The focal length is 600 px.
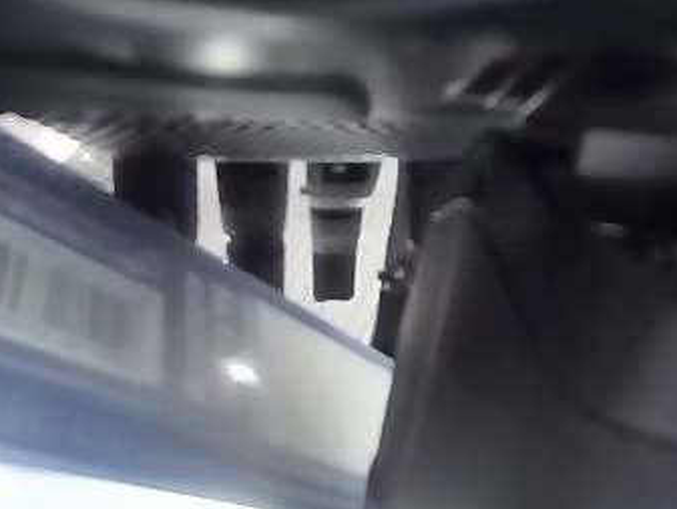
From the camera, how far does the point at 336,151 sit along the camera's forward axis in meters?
0.080

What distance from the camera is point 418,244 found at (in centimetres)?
9.9

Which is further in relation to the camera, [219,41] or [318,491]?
[318,491]

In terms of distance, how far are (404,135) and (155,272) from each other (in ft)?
0.127

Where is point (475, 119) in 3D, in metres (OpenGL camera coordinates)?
(0.014, 0.014, -0.064)

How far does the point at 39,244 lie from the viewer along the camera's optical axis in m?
0.069

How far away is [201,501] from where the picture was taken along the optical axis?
8.1cm

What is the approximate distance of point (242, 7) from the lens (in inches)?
2.03

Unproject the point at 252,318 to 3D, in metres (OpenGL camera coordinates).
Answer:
(-0.014, -0.011, -0.095)

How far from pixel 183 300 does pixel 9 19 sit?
44mm

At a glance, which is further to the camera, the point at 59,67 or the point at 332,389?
the point at 332,389

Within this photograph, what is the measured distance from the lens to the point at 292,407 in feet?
0.312

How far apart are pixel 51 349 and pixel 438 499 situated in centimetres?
4.7

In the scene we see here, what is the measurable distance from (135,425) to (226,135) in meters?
0.038

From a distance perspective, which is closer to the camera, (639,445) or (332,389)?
(639,445)

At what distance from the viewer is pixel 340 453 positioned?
9.8 centimetres

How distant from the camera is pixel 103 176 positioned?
0.092m

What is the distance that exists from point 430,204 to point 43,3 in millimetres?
62

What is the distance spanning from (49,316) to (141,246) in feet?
0.057

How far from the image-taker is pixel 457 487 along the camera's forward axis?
6.4 centimetres

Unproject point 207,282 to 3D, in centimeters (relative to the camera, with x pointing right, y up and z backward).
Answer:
(-2.0, -0.5, -9.0)
